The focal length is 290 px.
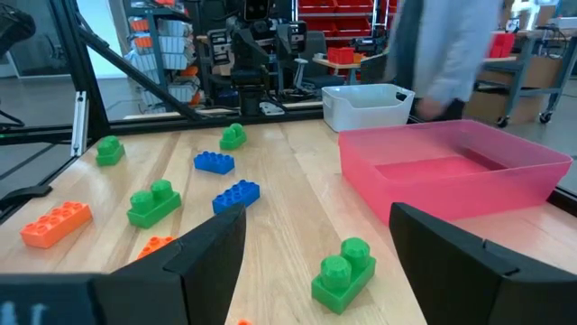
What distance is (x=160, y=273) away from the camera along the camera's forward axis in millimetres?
58

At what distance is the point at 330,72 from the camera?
3461mm

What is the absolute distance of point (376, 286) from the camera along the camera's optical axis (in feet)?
0.873

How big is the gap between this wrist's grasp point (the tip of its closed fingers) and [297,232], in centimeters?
23.9

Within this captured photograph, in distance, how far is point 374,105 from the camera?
28.87 inches

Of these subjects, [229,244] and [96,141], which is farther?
[96,141]

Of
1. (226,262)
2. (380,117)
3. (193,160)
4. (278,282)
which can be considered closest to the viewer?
(226,262)

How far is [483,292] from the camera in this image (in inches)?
2.43

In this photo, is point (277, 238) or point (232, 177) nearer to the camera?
point (277, 238)

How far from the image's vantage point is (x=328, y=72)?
347.5 centimetres

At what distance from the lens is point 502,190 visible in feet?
1.116

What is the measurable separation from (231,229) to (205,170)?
1.393 feet

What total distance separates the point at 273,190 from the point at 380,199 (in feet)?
0.506

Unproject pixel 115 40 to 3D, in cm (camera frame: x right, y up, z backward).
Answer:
(-197.9, 141.9, -331.6)

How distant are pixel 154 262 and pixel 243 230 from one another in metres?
0.041

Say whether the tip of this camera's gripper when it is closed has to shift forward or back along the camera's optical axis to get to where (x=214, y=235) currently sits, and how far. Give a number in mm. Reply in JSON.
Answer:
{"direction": "back", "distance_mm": 32}

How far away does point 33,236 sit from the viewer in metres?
0.319

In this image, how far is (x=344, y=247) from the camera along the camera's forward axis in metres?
0.262

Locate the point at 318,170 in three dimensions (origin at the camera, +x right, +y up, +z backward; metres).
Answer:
(0.049, -0.009, -0.484)

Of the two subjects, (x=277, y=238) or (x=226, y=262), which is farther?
(x=277, y=238)

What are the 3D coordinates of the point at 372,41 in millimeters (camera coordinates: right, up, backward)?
(714, 1052, -2490)

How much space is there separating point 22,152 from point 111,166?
0.284m

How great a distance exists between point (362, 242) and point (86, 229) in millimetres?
326

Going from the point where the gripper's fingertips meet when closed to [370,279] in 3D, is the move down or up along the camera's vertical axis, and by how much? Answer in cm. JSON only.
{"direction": "down", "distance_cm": 8.9}

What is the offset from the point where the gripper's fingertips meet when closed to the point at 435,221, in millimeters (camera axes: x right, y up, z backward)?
(33, 1, 22)

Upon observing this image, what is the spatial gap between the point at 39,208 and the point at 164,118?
364mm

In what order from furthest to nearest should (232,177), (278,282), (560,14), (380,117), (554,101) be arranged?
1. (554,101)
2. (560,14)
3. (380,117)
4. (232,177)
5. (278,282)
